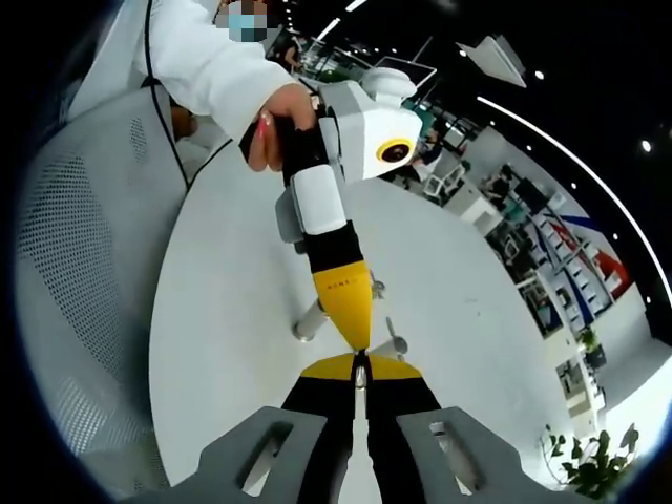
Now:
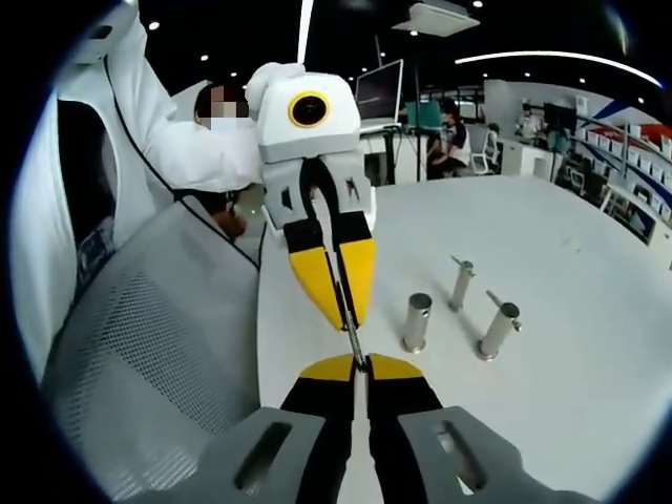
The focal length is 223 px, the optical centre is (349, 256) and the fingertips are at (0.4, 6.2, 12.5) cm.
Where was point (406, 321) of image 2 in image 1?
[306, 312]
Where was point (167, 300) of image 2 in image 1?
[91, 199]
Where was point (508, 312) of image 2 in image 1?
[398, 346]
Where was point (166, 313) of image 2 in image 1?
[85, 214]
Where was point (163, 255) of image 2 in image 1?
[107, 139]
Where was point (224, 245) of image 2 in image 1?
[168, 147]
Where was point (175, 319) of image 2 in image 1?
[93, 220]
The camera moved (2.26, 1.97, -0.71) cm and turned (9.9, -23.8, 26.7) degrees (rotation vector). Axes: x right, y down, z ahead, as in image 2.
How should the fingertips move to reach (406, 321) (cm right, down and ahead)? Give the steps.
Match in image 1: (306, 312)
Lens distortion: too large to triangulate
Depth by eye ≈ 18.4 cm
Right of the camera ≈ 4.9 cm
Down from the camera ≈ 5.6 cm
Offset = (right, down, depth) - fingertips = (4.9, 5.6, 18.4) - (0.4, 6.2, 12.5) = (4.5, -0.6, 5.9) cm
If I closed now, would that point be between the fingertips? no
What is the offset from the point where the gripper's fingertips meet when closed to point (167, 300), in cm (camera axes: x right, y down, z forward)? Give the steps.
Match in image 1: (91, 199)
Lens distortion: too large to triangulate
Depth by eye ≈ 16.9 cm
Right of the camera ≈ -18.9 cm
Down from the camera ≈ 4.6 cm
Offset = (right, down, depth) - fingertips = (-18.9, 4.6, 16.9) - (0.4, 6.2, 12.5) = (-19.3, -1.6, 4.4) cm
If I closed now, would that point be between the fingertips? no
